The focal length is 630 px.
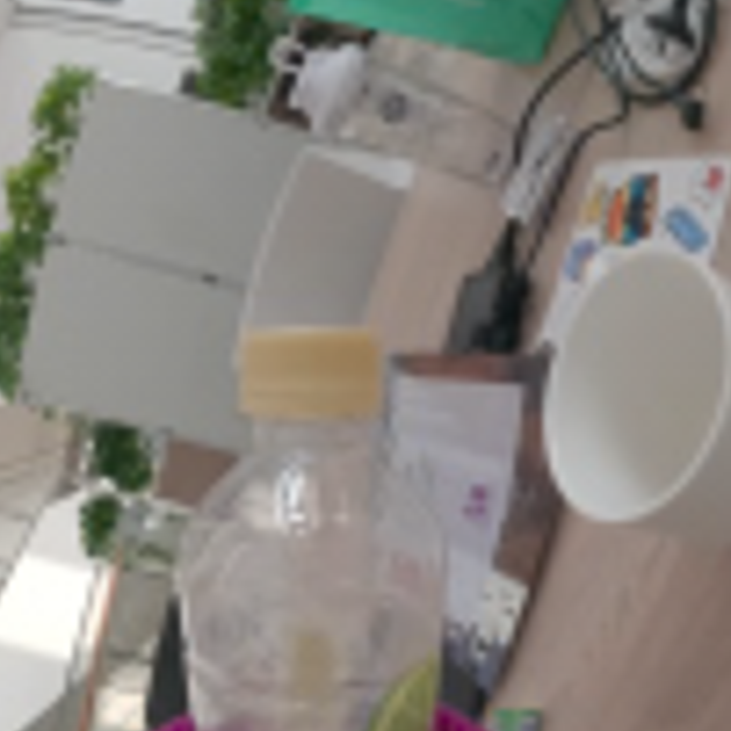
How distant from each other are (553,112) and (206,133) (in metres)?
2.435

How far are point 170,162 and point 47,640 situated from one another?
3.236 meters

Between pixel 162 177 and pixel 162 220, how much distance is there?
200 millimetres

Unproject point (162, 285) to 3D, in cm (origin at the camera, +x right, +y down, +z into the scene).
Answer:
(-90.2, -37.9, 275.5)

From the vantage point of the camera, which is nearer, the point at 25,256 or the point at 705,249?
the point at 705,249

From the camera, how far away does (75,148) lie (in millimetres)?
2547

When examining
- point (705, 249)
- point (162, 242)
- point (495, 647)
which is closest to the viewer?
point (705, 249)

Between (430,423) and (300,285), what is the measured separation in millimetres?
543

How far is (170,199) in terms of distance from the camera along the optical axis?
2.673m

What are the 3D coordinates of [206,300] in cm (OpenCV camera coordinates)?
(-71.1, -30.8, 280.4)

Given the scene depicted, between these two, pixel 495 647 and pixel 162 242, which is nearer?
pixel 495 647

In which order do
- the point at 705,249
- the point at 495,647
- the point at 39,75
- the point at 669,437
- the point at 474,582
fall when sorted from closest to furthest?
the point at 669,437
the point at 705,249
the point at 495,647
the point at 474,582
the point at 39,75

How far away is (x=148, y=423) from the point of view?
2.885 m

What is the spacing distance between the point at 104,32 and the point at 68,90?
5.209 metres

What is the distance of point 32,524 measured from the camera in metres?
5.269

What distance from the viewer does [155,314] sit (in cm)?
277.9

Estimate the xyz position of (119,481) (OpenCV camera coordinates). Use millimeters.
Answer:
(-1271, 577, 3073)

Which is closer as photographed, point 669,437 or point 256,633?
point 256,633

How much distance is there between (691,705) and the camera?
0.695ft

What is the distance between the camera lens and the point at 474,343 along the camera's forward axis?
0.469 meters

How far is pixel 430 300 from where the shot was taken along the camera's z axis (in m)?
0.670

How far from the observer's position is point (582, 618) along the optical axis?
302 millimetres

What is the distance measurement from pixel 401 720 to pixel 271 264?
0.902 metres
